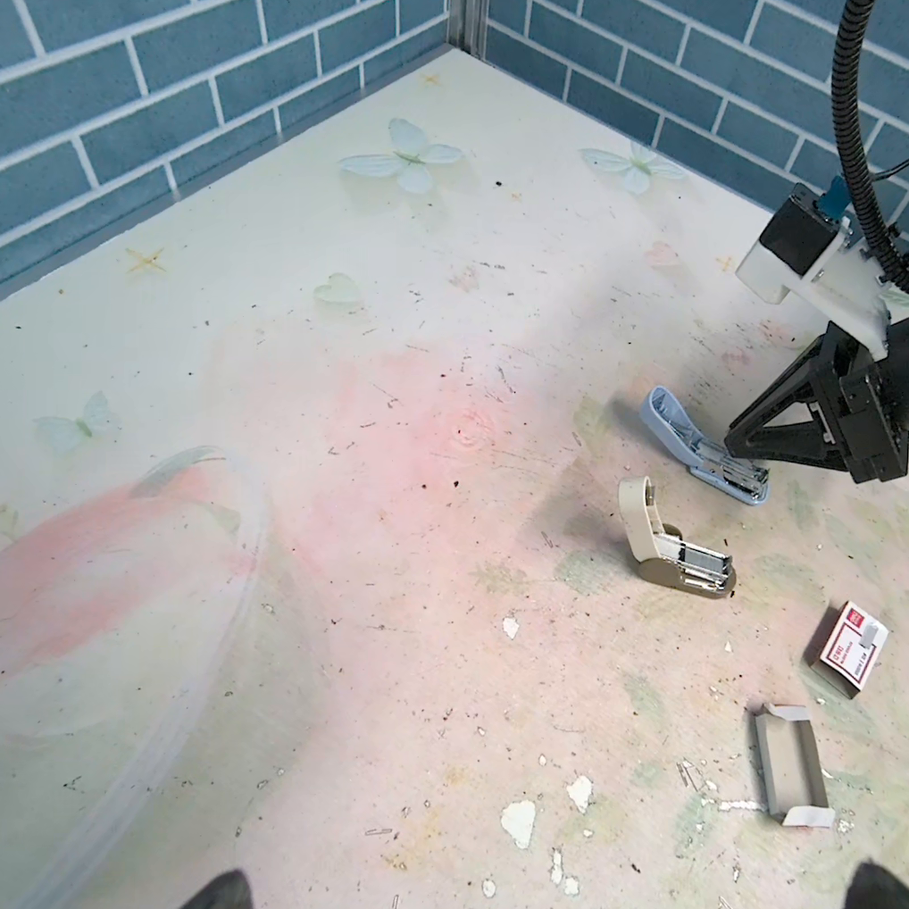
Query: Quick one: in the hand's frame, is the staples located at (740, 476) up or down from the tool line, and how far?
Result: Down by 2.4 inches.
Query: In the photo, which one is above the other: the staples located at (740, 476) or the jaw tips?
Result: The staples located at (740, 476).
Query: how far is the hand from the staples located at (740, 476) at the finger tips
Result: Approximately 14.4 inches.
